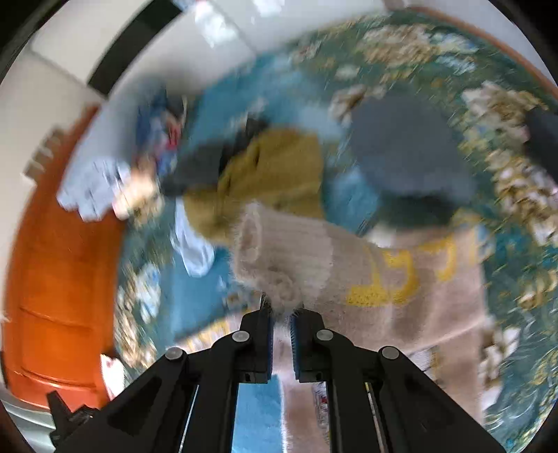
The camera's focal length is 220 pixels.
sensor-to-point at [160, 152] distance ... 75.9 cm
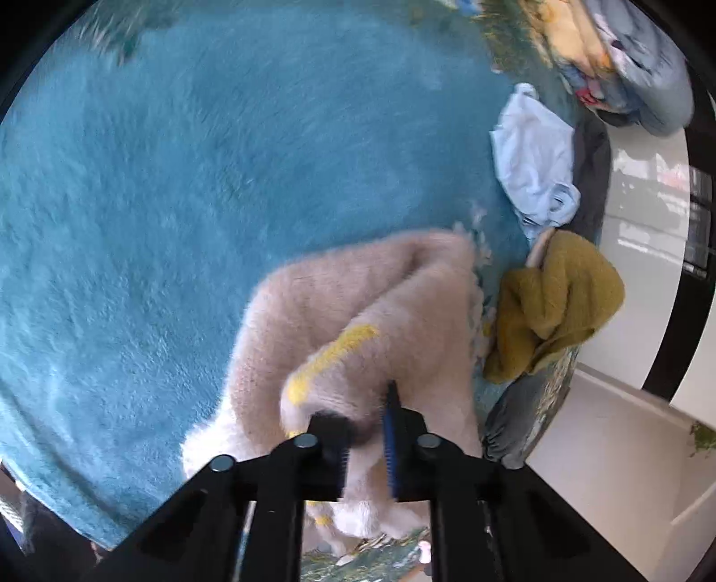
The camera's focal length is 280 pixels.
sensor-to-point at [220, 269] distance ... 14.5 cm
